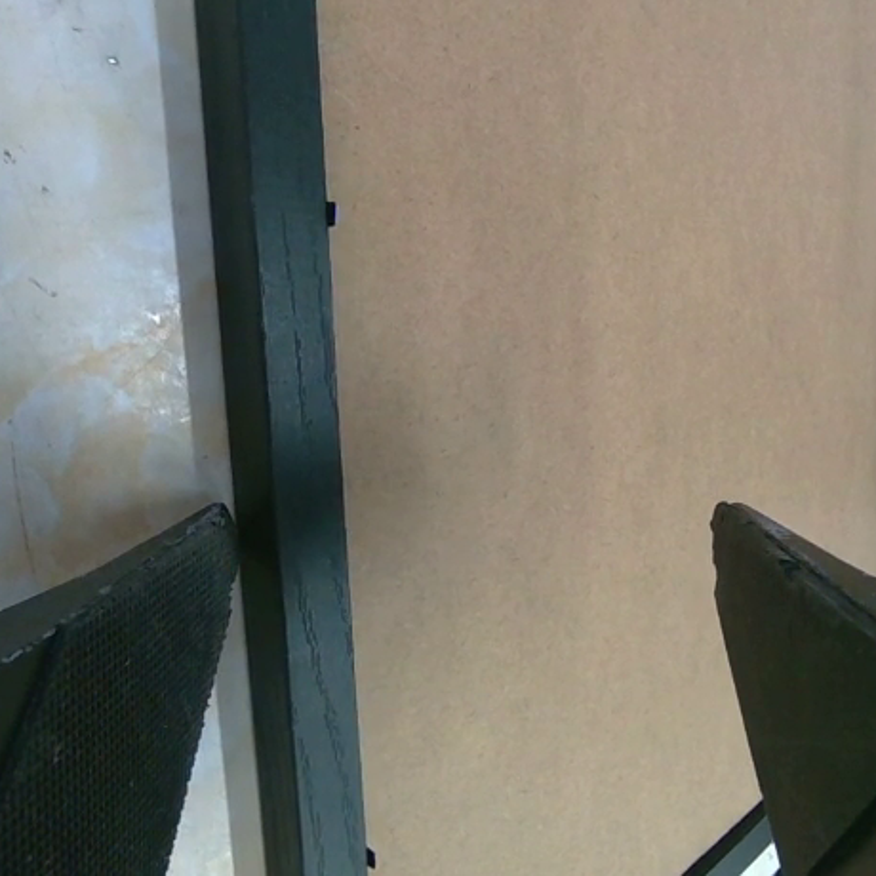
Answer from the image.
Q1. gripper to the cardboard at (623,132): go left or go right?
1. left
2. right
A1. 2

Q2. How deep is the cardboard relative to the fingertips, in the gripper's pointing direction?
1. 5 inches
2. 3 inches
A2. 1

